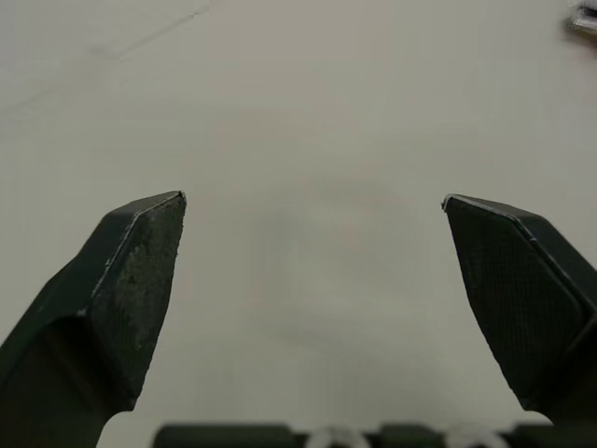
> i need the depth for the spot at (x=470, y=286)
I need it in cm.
8.5
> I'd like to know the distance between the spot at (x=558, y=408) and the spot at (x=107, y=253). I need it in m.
0.081
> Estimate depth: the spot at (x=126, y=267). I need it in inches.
2.5
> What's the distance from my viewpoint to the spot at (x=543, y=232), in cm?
6.8
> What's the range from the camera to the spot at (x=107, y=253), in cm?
6.2
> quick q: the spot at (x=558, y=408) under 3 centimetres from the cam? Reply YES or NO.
NO
